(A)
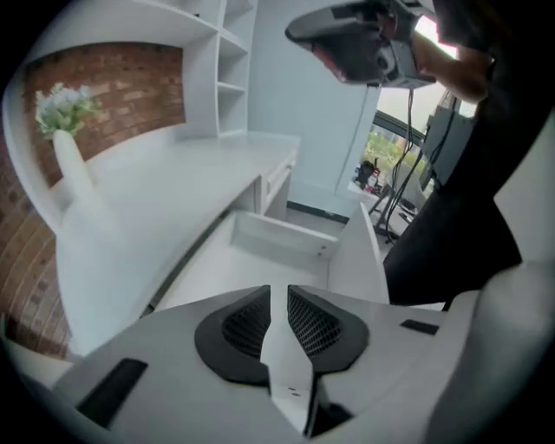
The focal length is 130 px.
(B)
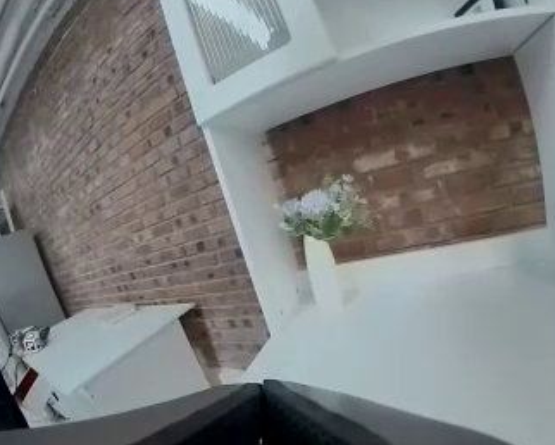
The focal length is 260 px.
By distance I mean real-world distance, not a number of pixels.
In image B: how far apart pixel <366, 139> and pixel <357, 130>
A straight line from pixel <366, 139> to pixel <357, 130> would be 0.034 metres long.

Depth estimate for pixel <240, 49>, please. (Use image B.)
From the lens, pixel <240, 49> is about 0.448 metres away.

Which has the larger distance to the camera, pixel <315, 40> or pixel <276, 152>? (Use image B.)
Comparing pixel <276, 152> and pixel <315, 40>, the more distant object is pixel <276, 152>.

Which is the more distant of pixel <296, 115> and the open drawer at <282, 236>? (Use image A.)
From the camera's viewpoint, the farther of pixel <296, 115> and the open drawer at <282, 236> is pixel <296, 115>.

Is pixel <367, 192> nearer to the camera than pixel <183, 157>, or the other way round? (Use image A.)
Comparing pixel <183, 157> with pixel <367, 192>, the nearer to the camera is pixel <183, 157>.

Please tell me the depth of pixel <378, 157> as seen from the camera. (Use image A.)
The distance from the camera to pixel <378, 157> comes out to 0.997 metres.

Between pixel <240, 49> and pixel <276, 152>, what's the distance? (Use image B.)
In the real scene, pixel <240, 49> and pixel <276, 152> are separated by 0.375 metres, point to point.

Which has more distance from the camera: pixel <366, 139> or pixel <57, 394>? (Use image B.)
In terms of distance to the camera, between pixel <57, 394> and pixel <366, 139> the larger belongs to pixel <57, 394>.

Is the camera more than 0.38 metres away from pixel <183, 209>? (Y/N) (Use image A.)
N

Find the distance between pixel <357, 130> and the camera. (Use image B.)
Pixel <357, 130> has a depth from the camera of 0.696 metres.

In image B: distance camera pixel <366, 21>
The z-distance from the camera to pixel <366, 21> is 0.557 metres.

